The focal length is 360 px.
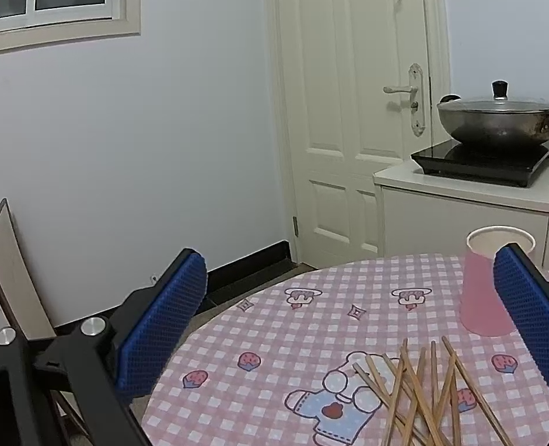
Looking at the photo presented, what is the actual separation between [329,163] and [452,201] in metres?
0.967

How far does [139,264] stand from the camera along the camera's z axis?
1.580m

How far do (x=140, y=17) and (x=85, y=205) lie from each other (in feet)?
2.659

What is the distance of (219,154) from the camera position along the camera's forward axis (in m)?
1.678

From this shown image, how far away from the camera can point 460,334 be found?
36.0 cm

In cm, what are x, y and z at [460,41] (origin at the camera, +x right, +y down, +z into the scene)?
(56.2, -54.6, 90.0)

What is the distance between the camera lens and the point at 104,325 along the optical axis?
80 mm

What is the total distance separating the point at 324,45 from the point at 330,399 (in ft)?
4.553

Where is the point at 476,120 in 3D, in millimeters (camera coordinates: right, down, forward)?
(413, -202, 639)

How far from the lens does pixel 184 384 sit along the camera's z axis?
0.359 meters

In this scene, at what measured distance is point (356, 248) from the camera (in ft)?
5.275

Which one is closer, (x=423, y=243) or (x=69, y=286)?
(x=423, y=243)

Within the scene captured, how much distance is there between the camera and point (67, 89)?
1220mm

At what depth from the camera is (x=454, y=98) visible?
85.6 centimetres

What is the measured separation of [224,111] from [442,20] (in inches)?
41.40

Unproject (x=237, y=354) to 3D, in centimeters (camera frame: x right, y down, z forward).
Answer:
(-4.8, 15.3, 40.2)

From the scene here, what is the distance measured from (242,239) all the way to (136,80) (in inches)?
36.41

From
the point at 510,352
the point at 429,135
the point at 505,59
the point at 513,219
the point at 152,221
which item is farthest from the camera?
the point at 152,221

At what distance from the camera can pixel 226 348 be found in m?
0.413

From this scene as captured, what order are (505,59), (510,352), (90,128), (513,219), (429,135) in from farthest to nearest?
(90,128), (429,135), (505,59), (513,219), (510,352)

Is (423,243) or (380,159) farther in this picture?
(380,159)

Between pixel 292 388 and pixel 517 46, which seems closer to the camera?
pixel 292 388

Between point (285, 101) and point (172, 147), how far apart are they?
584 millimetres
